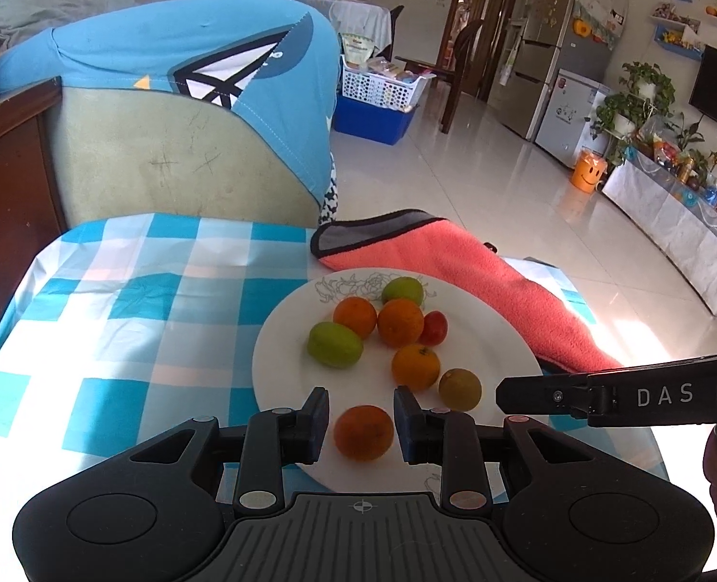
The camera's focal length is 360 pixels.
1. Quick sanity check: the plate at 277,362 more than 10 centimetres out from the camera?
yes
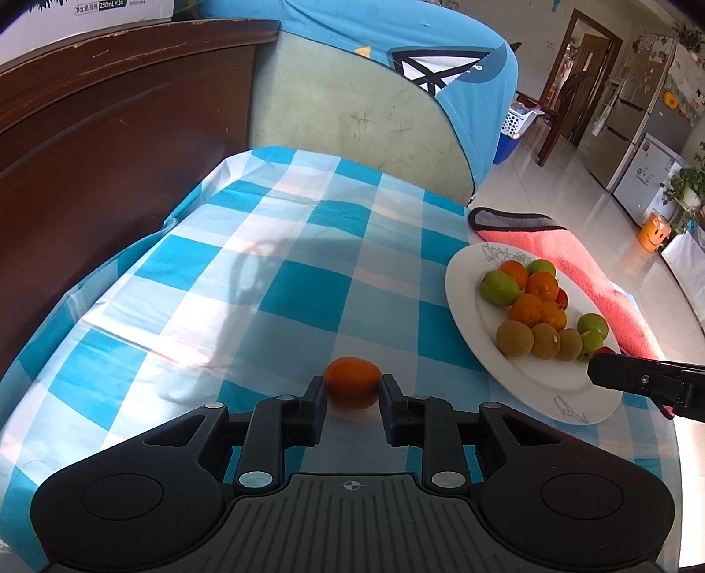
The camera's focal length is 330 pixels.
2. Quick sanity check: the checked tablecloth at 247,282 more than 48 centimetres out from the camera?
no
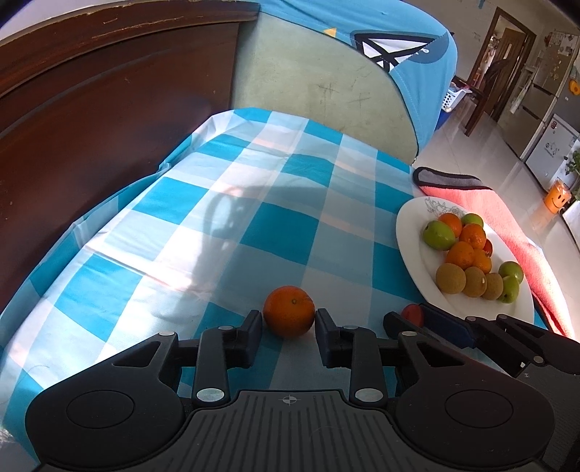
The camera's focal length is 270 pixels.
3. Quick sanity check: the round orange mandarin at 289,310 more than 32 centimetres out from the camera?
no
